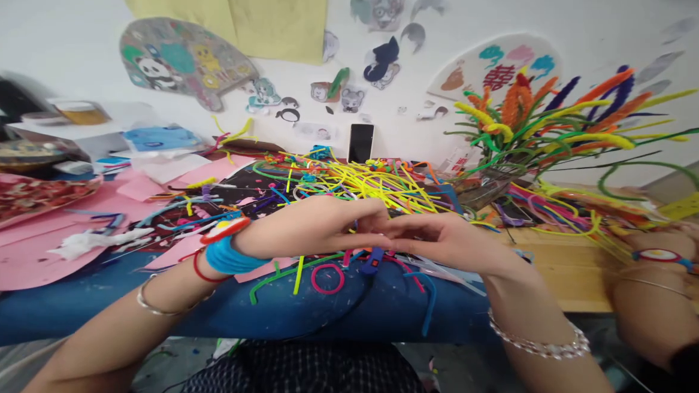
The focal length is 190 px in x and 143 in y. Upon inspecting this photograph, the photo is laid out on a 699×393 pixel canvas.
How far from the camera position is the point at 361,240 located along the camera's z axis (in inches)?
6.41

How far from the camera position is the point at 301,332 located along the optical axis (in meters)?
0.26

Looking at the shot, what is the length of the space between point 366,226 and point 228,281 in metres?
0.23

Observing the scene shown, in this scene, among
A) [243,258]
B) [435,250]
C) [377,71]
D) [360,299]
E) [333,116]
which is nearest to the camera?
[243,258]

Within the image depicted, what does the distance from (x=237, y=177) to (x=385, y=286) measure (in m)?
0.45

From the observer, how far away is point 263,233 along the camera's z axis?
0.475ft

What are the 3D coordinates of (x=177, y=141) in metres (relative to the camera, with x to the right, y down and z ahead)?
(-0.432, -0.181, 0.456)

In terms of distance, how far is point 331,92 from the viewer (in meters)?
0.50

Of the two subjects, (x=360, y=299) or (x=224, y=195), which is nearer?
(x=360, y=299)

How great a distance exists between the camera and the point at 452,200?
0.50 meters

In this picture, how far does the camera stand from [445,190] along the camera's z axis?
531 millimetres

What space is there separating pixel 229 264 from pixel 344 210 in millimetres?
99

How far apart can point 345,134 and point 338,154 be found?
9.0 centimetres

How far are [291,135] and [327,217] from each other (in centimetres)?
58.4

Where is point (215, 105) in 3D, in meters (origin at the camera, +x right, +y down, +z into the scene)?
(-0.385, -0.344, 0.534)

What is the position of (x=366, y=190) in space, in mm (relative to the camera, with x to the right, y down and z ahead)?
(44, -19, 490)

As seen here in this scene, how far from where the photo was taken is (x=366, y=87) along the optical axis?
1.711 ft

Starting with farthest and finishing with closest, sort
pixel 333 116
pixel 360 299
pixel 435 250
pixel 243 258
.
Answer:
pixel 333 116, pixel 360 299, pixel 435 250, pixel 243 258

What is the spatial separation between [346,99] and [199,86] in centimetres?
38.9

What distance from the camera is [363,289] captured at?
0.943ft

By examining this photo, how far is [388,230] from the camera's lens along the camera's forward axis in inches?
7.92

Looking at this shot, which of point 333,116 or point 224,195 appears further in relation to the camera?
point 333,116

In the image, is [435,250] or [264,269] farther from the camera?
[264,269]
